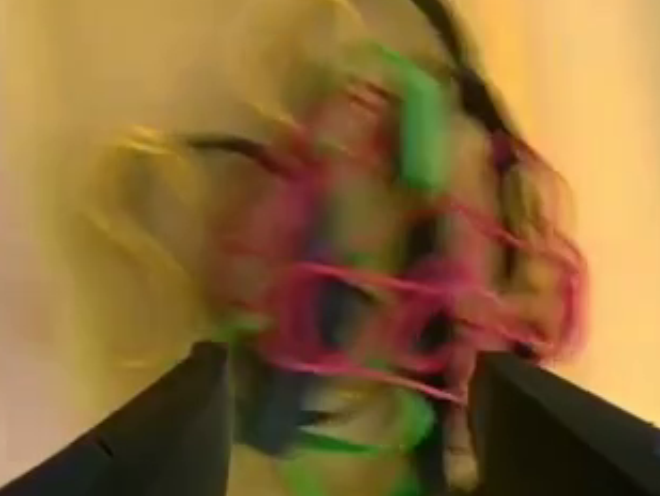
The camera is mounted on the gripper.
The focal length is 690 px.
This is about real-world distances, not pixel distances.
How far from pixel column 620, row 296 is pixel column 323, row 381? 12.4 centimeters
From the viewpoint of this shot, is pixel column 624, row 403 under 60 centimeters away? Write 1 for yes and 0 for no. 1
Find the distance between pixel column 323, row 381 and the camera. 19.9 centimeters
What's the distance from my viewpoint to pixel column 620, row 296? 25.8 centimeters
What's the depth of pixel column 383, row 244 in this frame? 20.6 centimeters
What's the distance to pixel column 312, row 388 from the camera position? 20.0 centimeters
